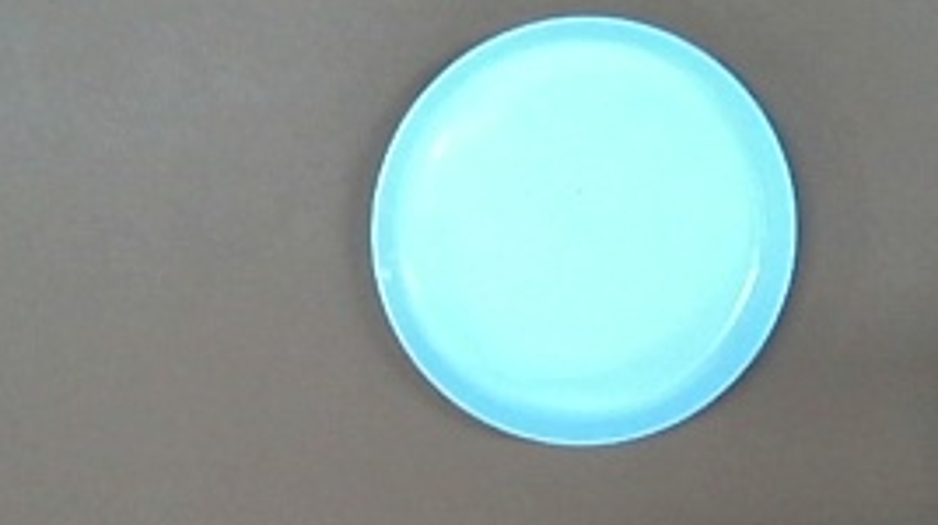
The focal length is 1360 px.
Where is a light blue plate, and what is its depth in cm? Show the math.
Location: (586, 229)
Opposite edges: (372, 231), (796, 231)
Size in the image = 796 - 372 = 424 px
Real size ≈ 18.6 cm
Depth = focal length * real size / size in the image = 1360 * 18.6 / 424 = 59.7 cm
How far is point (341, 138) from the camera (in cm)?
60.5
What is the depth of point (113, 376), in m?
0.63
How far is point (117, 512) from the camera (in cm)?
63.9
